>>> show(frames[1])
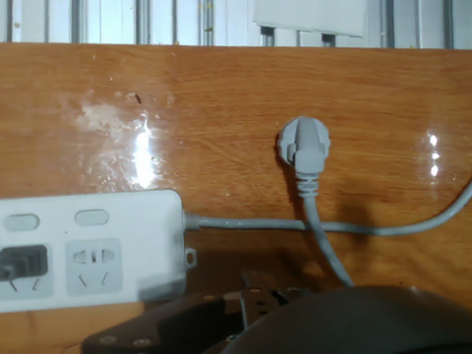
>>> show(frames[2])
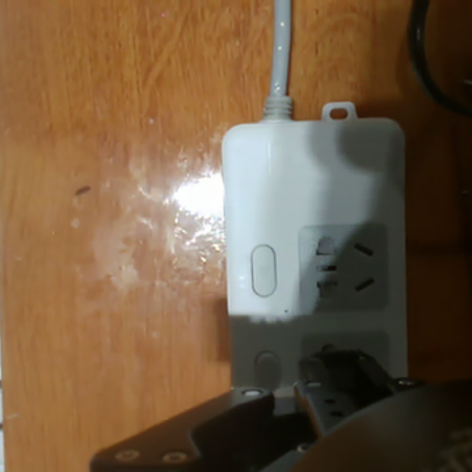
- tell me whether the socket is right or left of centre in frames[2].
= right
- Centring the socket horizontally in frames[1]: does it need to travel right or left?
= right
